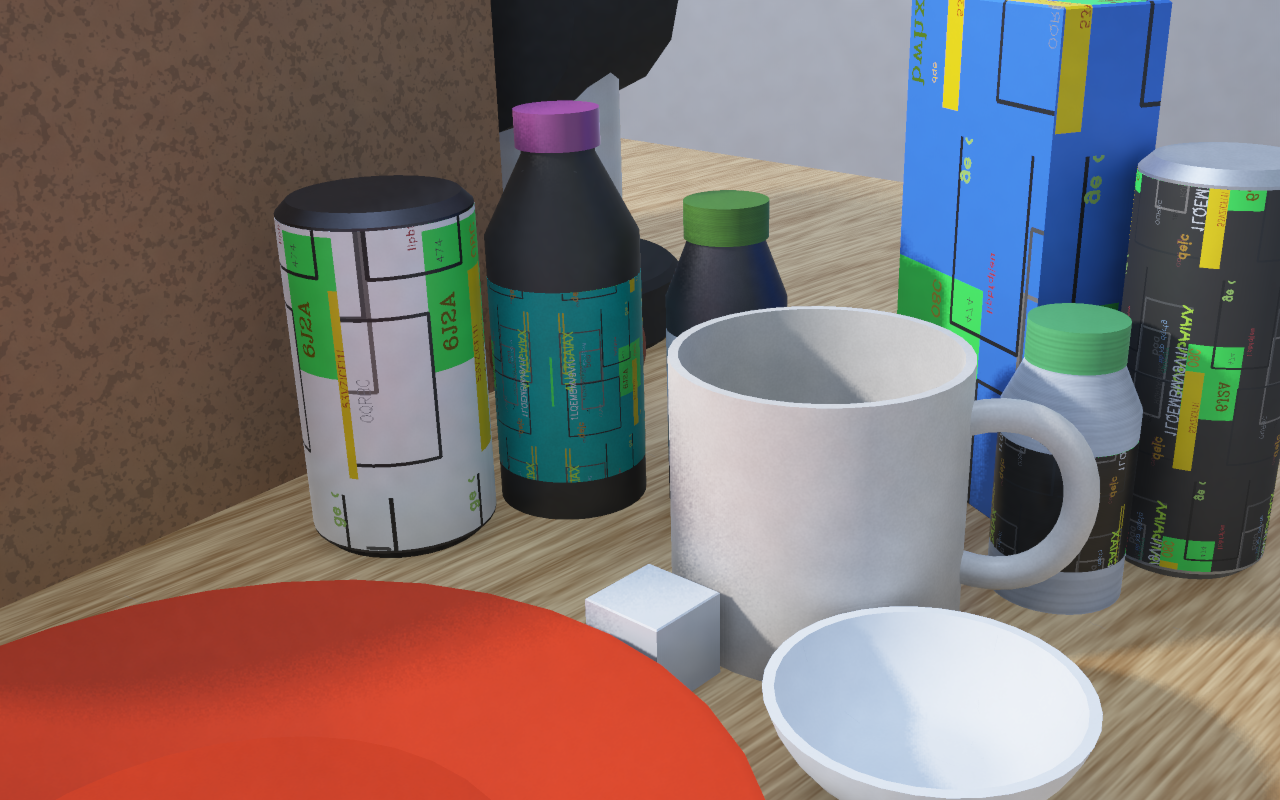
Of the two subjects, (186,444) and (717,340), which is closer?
(717,340)

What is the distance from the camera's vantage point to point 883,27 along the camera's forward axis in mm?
2781

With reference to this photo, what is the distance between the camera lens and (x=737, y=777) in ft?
0.993

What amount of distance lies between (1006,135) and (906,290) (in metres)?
0.088

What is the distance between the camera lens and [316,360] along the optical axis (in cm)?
42.9

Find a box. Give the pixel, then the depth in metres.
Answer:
(1022, 169), 0.420 metres

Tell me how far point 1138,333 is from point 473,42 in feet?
0.968

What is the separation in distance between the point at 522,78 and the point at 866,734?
13.77 inches

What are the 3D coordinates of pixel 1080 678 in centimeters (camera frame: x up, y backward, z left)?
(-7.0, -33.0, -11.1)

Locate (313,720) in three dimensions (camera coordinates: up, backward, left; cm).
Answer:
(-8.7, -35.6, 8.9)

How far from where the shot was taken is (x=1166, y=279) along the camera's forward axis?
0.396 metres

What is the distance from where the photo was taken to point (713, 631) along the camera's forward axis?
374 millimetres

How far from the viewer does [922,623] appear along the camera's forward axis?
361 millimetres

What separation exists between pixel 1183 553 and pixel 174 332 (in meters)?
0.349

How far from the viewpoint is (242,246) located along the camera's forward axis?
47.6cm

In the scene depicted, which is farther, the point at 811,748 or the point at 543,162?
the point at 543,162

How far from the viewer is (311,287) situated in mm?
419

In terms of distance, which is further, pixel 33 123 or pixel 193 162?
pixel 193 162

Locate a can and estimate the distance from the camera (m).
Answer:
[389, 361], 0.424 m
